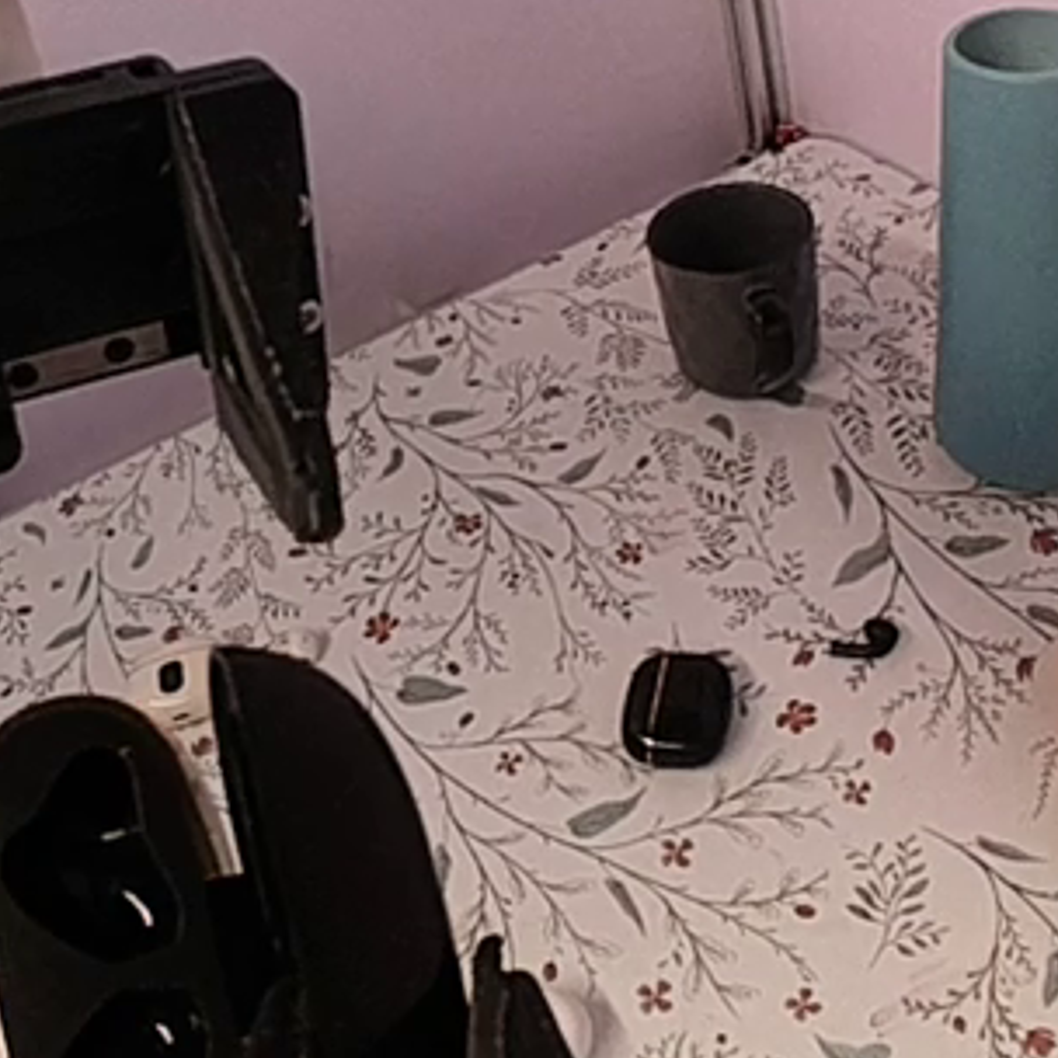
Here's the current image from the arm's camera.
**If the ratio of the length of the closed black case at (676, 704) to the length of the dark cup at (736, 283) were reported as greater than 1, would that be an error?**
yes

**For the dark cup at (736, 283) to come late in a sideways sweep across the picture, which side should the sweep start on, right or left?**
left

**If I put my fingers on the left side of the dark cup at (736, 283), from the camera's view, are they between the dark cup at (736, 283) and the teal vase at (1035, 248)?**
no

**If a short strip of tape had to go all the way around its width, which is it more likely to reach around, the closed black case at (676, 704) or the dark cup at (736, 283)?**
the closed black case

